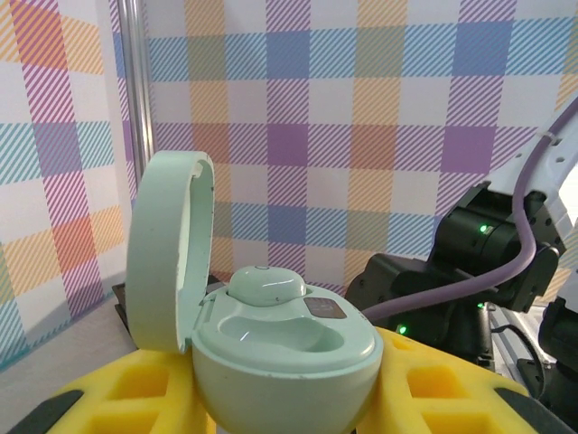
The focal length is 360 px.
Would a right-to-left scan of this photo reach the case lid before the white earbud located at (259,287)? No.
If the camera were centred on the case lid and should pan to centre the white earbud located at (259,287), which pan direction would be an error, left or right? Left.
